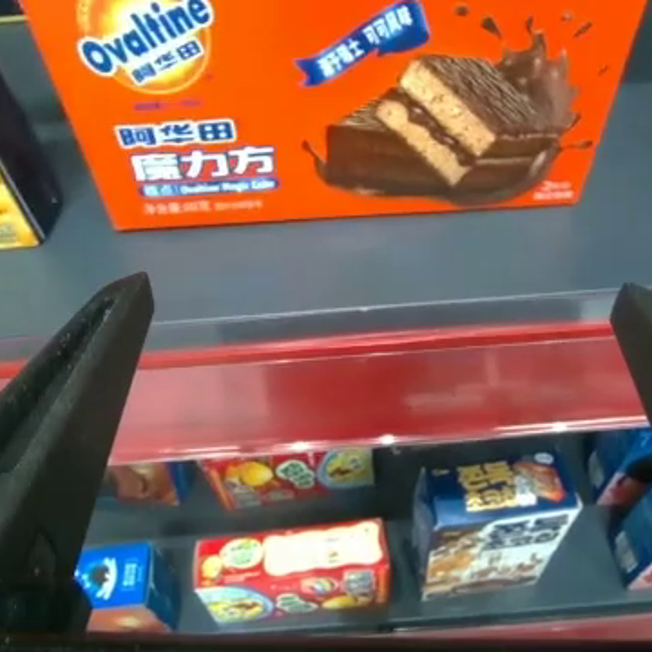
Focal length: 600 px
Compute the depth of the red box at (296, 571) in camera coordinates.
43 centimetres
How long is the red box at (296, 571) from one end to the other?
14 centimetres
Quick one: depth of the orange box at (265, 109)?
18 centimetres
